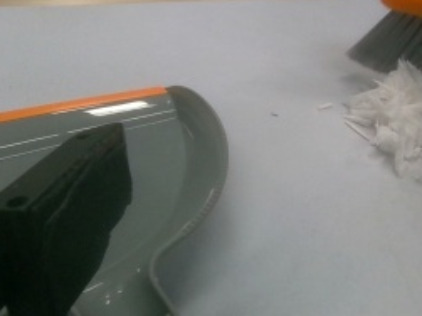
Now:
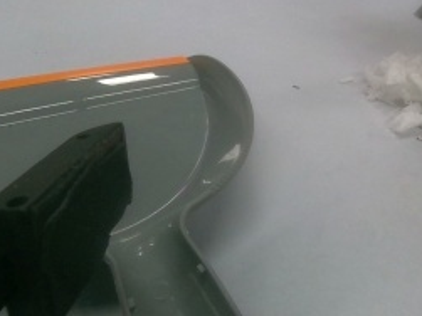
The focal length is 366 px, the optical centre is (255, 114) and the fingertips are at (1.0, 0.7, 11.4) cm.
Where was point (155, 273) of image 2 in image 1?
out of view
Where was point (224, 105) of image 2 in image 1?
[200, 135]
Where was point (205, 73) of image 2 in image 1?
[183, 103]
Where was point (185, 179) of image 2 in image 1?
[161, 216]
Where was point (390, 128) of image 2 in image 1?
[369, 155]
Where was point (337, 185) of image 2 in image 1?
[314, 217]
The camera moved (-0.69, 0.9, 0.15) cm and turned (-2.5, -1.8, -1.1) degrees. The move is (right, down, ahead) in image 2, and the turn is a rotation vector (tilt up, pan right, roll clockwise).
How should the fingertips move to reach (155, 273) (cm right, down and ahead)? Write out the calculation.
Match in image 1: out of view, so can't triangulate
Depth by eye: about 12.4 cm
Right of the camera = (x - centre x) * depth / focal length = (155 - 255) * 12.4 / 366 = -3.4 cm
Down from the camera = (y - centre y) * depth / focal length = (273 - 114) * 12.4 / 366 = 5.4 cm
Offset = (right, down, depth) - fingertips = (-3.4, 5.4, 12.4) - (1.0, 0.7, 11.4) = (-4.4, 4.7, 1.0) cm
Between the fingers? no
